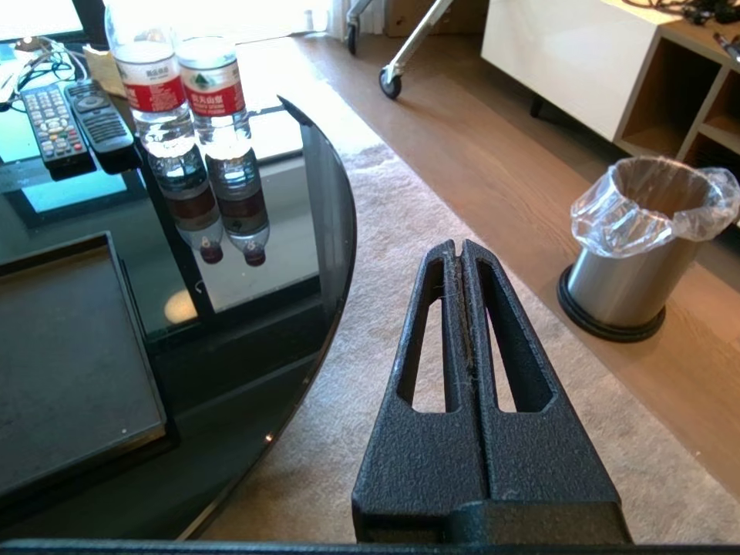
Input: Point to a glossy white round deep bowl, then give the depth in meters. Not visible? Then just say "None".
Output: None
Input: Point to a large flat black rectangular tray, then give the depth in meters. Not visible? Then just say "None".
Output: (x=21, y=371), 0.390 m
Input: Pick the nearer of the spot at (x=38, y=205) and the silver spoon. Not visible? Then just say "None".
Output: None
Input: Which of the two, the spot at (x=717, y=47) or the spot at (x=92, y=280), is further from the camera?
Output: The spot at (x=717, y=47)
